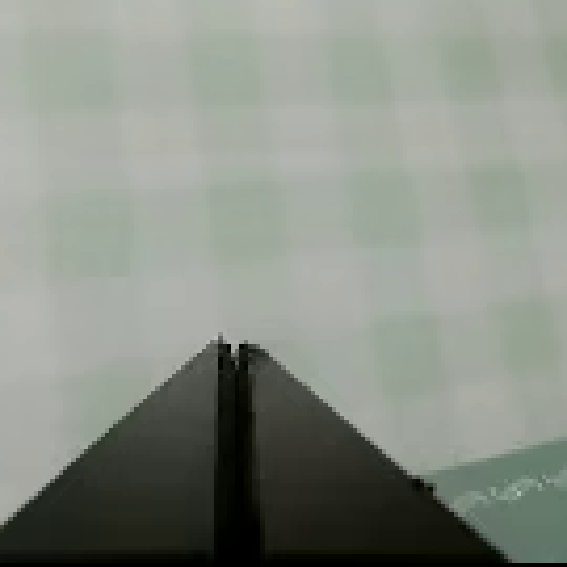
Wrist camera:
how far away is the surface at (556, 350) from the surface at (31, 245)
A rough figure will do. Tell me briefly. Approximately 0.28 meters.
From where this photo was taken, how far away is the surface at (98, 81)? A rough figure will do. Tell me briefly. About 0.45 meters.
So how far away from us is the surface at (556, 350) in this picture? A rough figure will do. Tell me briefly. 0.54 meters or so.
Give me the depth of the surface at (52, 384). A rough figure will do. Answer in a sentence. It's roughly 0.42 meters from the lens.
Are the camera and the surface at (531, 497) less than 0.2 meters apart? Write 1 for yes and 0 for no. 0
